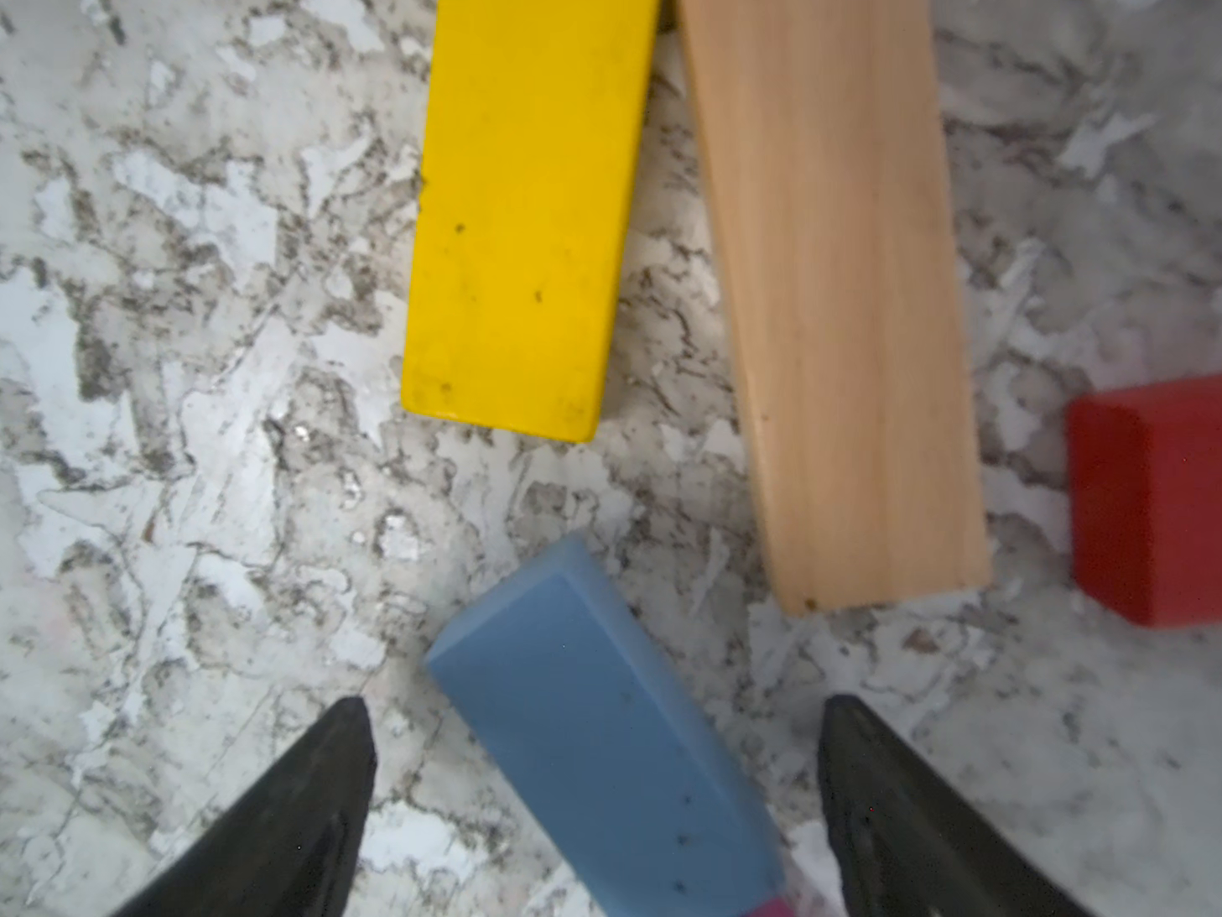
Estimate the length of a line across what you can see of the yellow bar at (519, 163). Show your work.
Physical span: about 2.9 cm
Opposite edges: (423, 151), (633, 179)
Span in the image = sqrt((633 - 423)^2 + (179 - 151)^2) = 212 px
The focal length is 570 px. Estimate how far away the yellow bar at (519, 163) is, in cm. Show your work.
Depth = focal length * physical span / span in the image = 570 * 2.9 / 212 = 7.8 cm
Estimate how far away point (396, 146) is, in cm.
9.3
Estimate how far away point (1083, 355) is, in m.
0.087
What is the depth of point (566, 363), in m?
0.080
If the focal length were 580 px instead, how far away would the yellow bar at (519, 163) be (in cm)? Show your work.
Depth = focal length * physical span / span in the image = 580 * 2.9 / 212 = 7.9 cm
